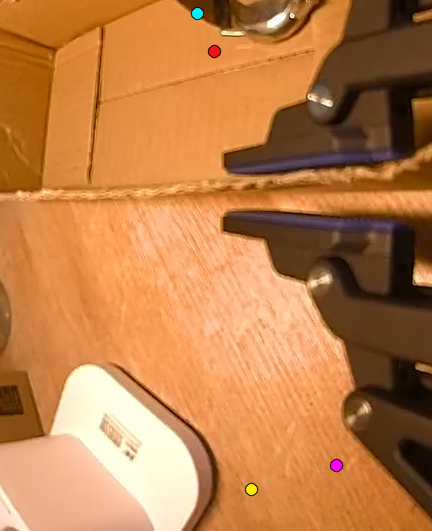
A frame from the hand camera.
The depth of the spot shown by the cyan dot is 154 mm.
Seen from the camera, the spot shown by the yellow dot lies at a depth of 164 mm.
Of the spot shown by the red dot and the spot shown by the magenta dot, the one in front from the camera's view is the spot shown by the magenta dot.
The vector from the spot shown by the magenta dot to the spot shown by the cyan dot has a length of 183 mm.
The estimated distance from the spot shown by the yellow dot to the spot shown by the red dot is 194 mm.
